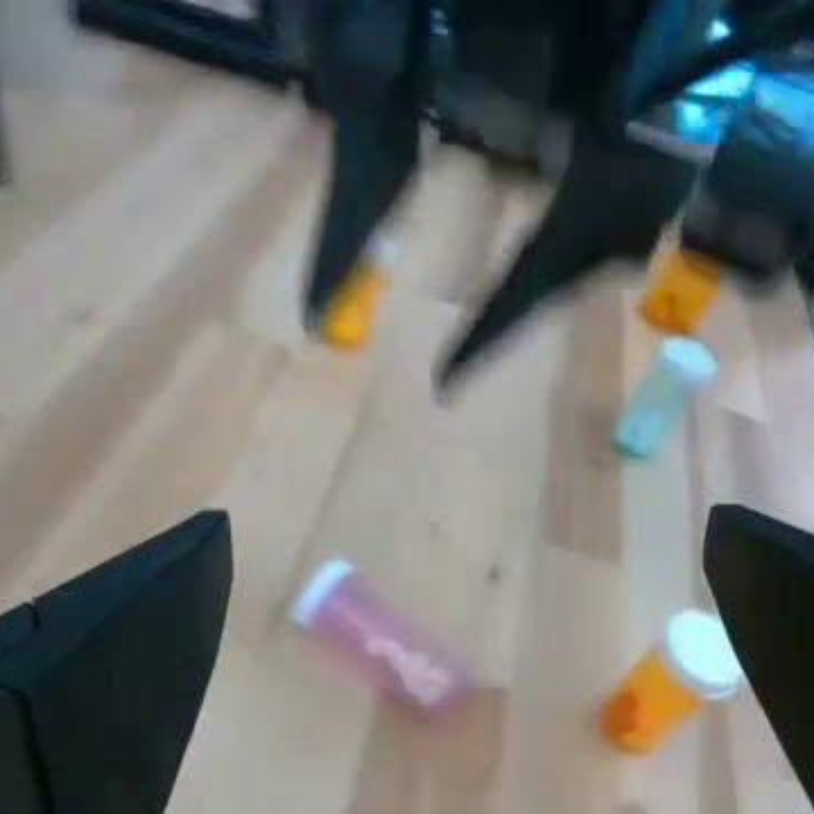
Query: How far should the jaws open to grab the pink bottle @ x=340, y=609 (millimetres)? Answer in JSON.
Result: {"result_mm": 23}
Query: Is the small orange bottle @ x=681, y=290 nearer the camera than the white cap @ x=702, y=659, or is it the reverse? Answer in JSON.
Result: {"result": "white cap"}
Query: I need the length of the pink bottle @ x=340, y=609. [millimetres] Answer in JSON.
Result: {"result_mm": 70}
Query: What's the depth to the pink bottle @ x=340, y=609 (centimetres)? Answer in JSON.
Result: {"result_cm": 27.7}
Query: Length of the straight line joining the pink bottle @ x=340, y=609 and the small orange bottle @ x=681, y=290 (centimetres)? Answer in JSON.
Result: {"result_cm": 30.3}
